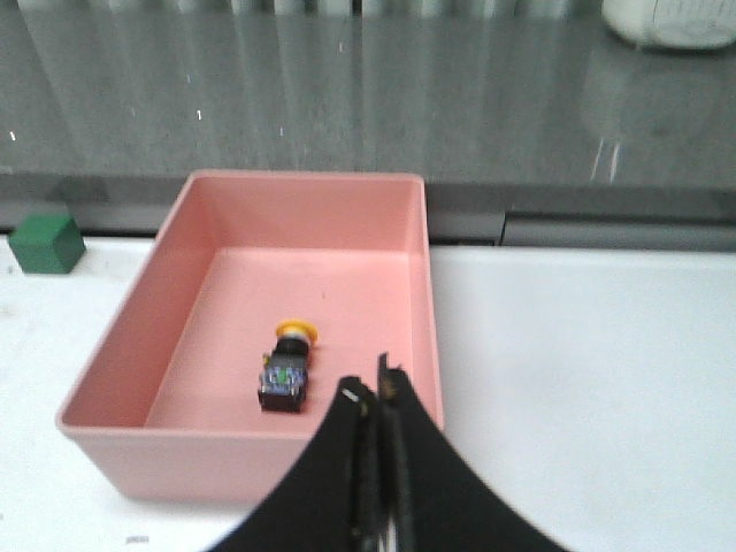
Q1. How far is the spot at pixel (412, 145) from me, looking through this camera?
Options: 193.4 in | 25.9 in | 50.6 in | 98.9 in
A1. 25.9 in

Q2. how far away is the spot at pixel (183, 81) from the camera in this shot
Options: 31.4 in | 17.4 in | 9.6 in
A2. 31.4 in

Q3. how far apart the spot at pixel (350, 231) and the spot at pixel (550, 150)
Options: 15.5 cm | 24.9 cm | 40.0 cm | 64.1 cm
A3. 24.9 cm

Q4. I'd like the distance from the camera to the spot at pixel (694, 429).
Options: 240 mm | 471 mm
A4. 471 mm

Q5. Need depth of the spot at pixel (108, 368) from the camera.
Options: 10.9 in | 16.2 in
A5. 16.2 in

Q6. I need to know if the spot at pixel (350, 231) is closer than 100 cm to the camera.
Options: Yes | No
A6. Yes

